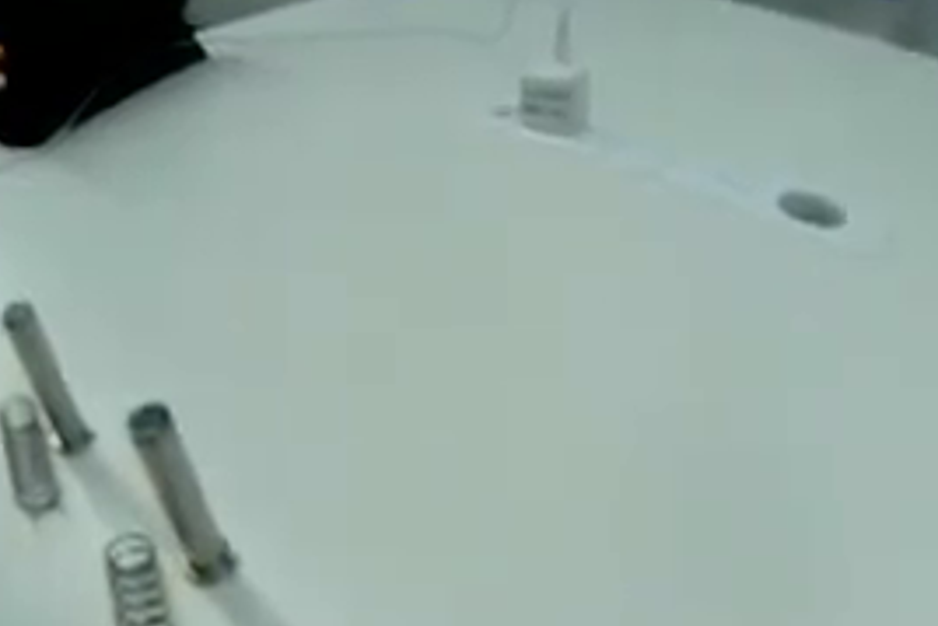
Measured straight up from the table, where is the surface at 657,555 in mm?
0 mm
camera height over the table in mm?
167 mm
